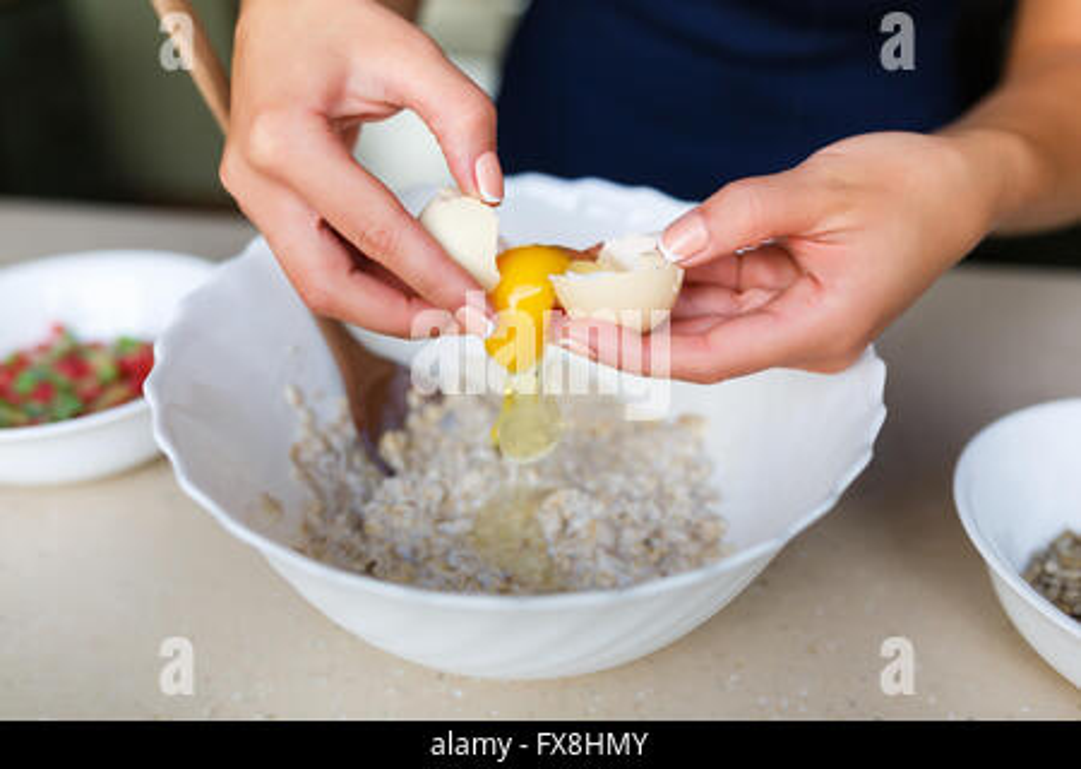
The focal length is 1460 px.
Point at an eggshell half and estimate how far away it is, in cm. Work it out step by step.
Location: (623, 284)
Edges: (556, 294), (681, 277)
Size in pixels = √((681 − 556)² + (294 − 277)²) = 126 px
True size ≈ 3.9 cm
Depth = focal length × true size / size in pixels = 1460 × 3.9 / 126 = 45.2 cm
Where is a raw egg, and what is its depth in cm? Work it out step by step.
Location: (541, 291)
Edges: (476, 200), (558, 438)
Size in pixels = √((558 − 476)² + (438 − 200)²) = 252 px
True size ≈ 8.1 cm
Depth = focal length × true size / size in pixels = 1460 × 8.1 / 252 = 46.9 cm
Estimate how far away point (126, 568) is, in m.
0.51
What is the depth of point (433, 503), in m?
0.53
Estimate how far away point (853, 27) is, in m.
0.70
